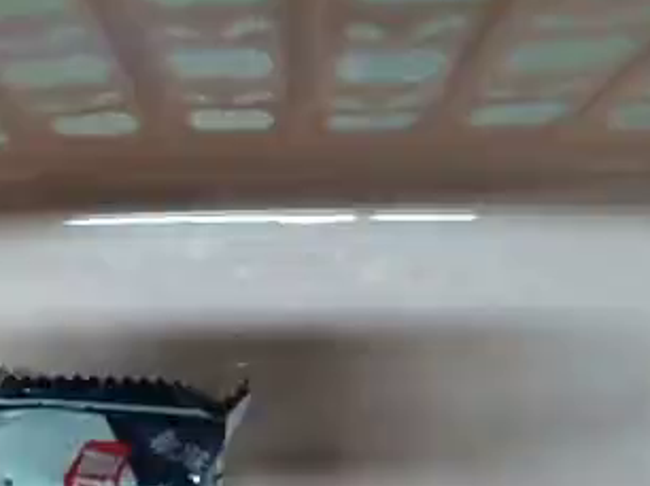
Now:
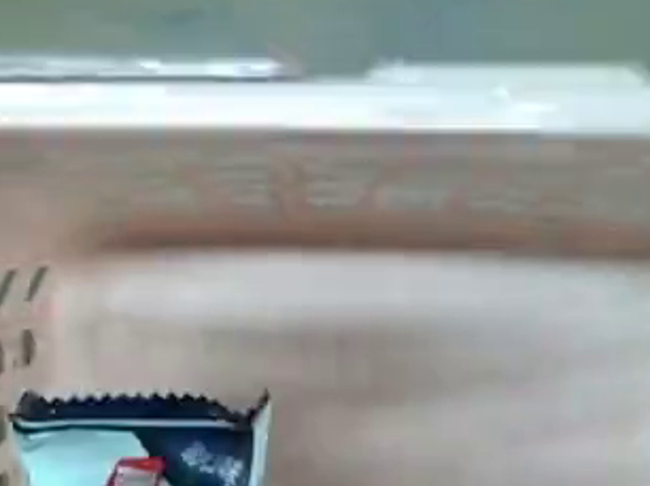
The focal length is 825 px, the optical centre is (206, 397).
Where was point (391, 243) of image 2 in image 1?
[362, 189]
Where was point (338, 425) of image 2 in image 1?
out of view
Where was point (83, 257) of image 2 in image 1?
out of view
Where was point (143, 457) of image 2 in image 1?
moved
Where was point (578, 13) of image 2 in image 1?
out of view
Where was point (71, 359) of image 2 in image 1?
out of view
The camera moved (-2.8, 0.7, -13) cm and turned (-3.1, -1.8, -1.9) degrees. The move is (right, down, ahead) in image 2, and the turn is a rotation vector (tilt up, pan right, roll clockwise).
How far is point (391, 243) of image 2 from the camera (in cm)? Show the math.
In image 1: (362, 189)
Lens distortion: small
Corrected for the turn = (362, 189) rotated by (3.1, 1.8, 1.9) degrees = (399, 145)
Shift in y = 145 − 243 = -98 px
Pixels from centre = 145 − 397 = -252 px
Depth = (focal length × move down − pixels from centre × move ahead) ÷ shift = (825 × 0.7 − (-252) × (-13)) ÷ (-98) = (577.5 − 3276) ÷ (-98) = -2698.5 ÷ (-98) = 27.5 cm
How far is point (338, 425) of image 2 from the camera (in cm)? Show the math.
In image 1: out of view, so can't triangulate
Depth by eye ≈ 29.3 cm
